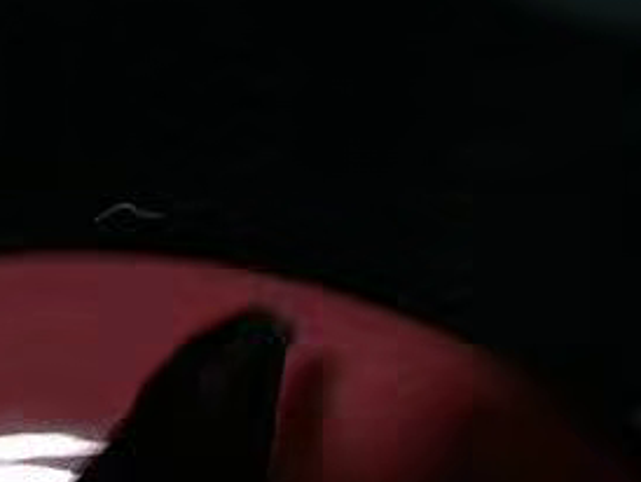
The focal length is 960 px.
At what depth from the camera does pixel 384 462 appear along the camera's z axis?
0.146 metres

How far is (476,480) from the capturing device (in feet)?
0.468

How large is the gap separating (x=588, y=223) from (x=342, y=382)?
9.2cm

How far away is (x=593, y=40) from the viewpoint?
27.6 cm

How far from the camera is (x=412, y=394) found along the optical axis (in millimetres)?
149

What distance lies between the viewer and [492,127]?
24.0 centimetres

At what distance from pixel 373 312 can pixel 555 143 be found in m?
0.104

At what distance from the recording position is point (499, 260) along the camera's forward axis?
0.674 ft

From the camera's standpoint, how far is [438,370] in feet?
0.491

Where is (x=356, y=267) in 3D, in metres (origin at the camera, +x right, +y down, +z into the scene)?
(0.008, 0.005, 0.201)

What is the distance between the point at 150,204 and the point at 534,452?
105mm

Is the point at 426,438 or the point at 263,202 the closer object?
the point at 426,438

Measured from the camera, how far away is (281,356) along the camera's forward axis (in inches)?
4.27

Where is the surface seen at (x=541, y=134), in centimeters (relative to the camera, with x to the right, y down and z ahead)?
(5.8, -2.8, 24.0)

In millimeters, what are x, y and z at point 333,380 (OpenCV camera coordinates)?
(3, 21, 151)

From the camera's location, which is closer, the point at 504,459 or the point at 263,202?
the point at 504,459

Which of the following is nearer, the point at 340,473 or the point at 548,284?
the point at 340,473

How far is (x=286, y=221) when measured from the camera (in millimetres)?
210

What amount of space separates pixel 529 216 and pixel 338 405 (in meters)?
0.087

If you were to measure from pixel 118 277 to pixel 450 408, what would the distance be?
57mm
